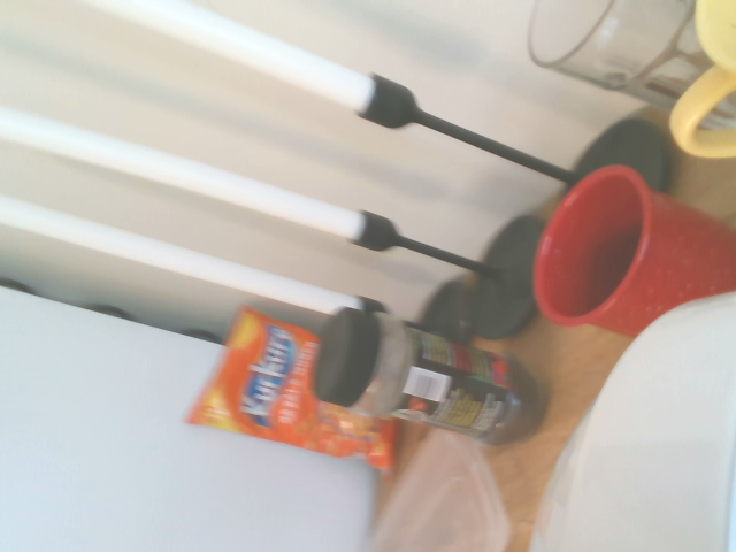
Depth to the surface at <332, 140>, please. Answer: 0.564 metres.
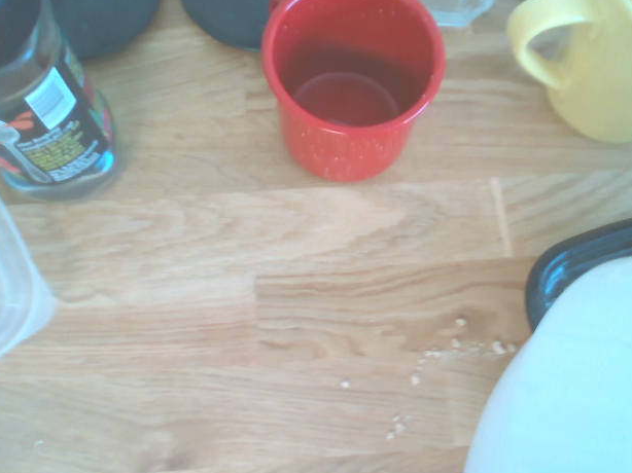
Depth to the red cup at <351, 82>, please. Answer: 0.372 metres.
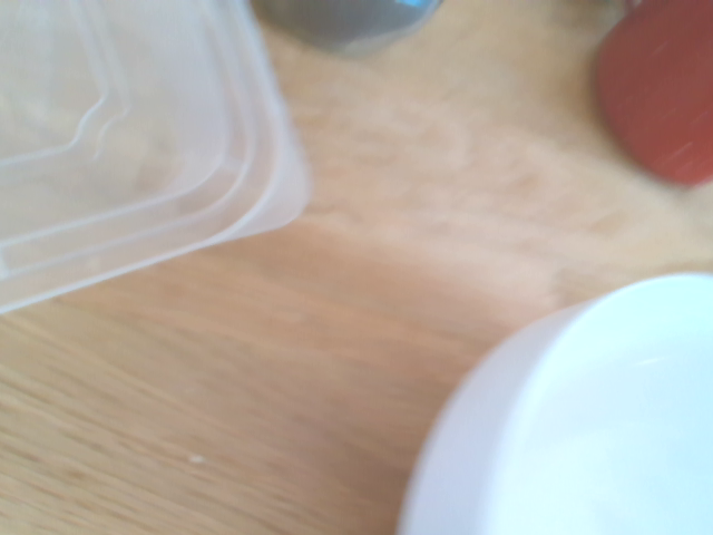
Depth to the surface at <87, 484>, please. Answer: 0.140 metres.
